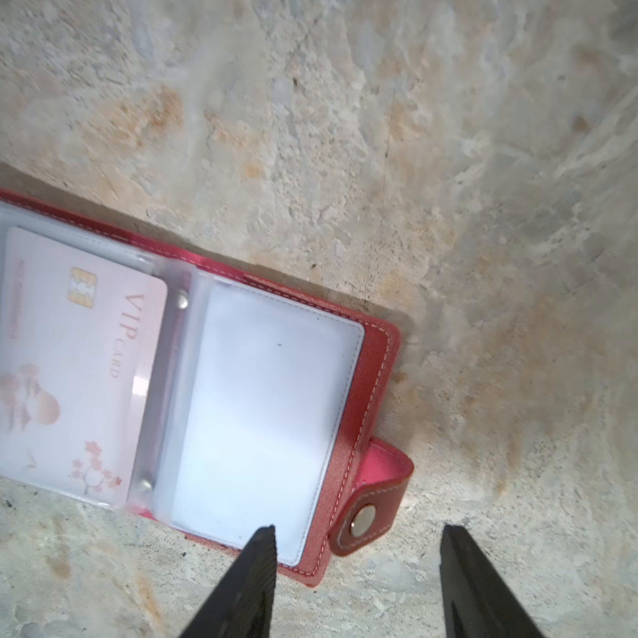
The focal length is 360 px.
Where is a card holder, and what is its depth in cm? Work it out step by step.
Location: (178, 391)
Opposite edges: (118, 509), (206, 258)
Span in pixels = sqrt((206 - 118)^2 + (509 - 258)^2) = 266 px
Physical span ≈ 10.3 cm
Depth = focal length * physical span / span in pixels = 360 * 10.3 / 266 = 13.9 cm
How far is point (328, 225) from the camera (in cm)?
12.4
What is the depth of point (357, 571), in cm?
14.9
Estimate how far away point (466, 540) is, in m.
0.087
